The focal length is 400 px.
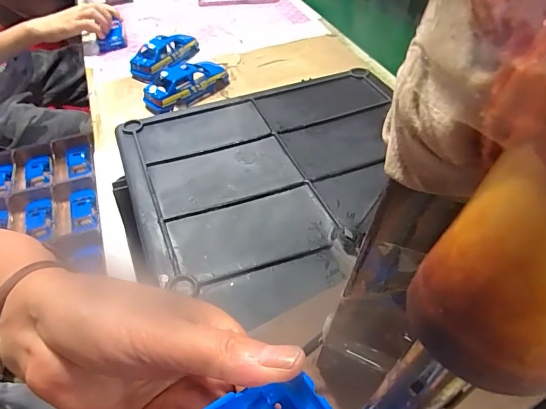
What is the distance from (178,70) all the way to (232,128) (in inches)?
10.09

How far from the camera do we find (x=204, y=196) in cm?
31.4

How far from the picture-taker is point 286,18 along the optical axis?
0.78m

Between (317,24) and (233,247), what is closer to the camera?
(233,247)

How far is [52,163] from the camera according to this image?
2.702 ft

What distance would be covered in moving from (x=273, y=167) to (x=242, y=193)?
1.63 inches

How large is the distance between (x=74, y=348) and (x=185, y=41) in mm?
632

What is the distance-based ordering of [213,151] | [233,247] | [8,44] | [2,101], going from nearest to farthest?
[233,247] < [213,151] < [8,44] < [2,101]

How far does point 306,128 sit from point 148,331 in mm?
275

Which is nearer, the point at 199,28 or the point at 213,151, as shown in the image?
the point at 213,151

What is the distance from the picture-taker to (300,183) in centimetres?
32.5

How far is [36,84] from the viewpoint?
1037mm

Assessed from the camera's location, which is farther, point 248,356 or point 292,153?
point 292,153

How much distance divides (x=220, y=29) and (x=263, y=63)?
0.15 metres

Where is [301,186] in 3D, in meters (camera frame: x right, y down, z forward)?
(0.022, -0.014, 0.323)

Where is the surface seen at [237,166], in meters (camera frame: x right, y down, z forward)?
(-0.032, -0.032, 0.342)

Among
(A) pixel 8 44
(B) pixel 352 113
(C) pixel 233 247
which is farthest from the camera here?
(A) pixel 8 44

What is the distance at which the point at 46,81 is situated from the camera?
110.9cm

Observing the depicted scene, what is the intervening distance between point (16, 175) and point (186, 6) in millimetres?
511

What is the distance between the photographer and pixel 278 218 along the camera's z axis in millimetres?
301

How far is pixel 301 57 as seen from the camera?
673 mm

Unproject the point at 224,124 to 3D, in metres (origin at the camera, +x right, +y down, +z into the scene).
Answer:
(-0.047, -0.075, 0.378)

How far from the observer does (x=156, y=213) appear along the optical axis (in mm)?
296
